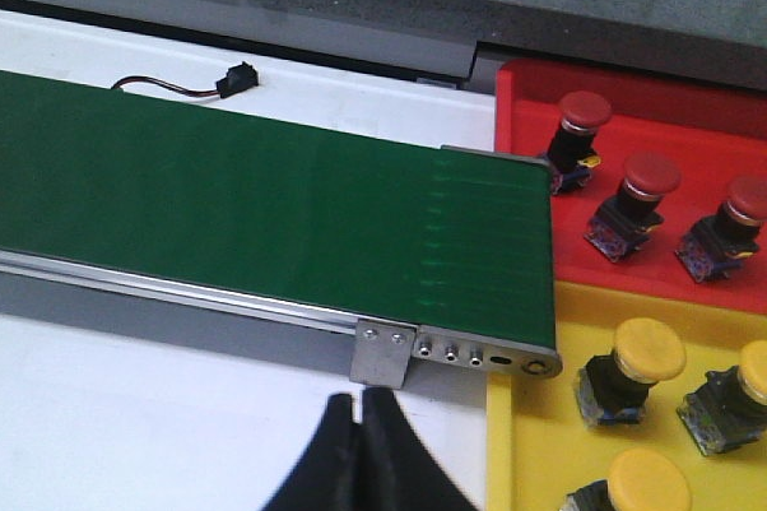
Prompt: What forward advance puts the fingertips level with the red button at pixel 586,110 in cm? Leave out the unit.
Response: 37.6

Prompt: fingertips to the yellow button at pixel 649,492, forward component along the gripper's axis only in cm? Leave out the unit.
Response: 13.7

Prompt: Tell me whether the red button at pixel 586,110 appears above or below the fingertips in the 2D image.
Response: above

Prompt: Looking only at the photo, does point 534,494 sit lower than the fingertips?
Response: yes

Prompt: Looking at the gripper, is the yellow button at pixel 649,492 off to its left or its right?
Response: right

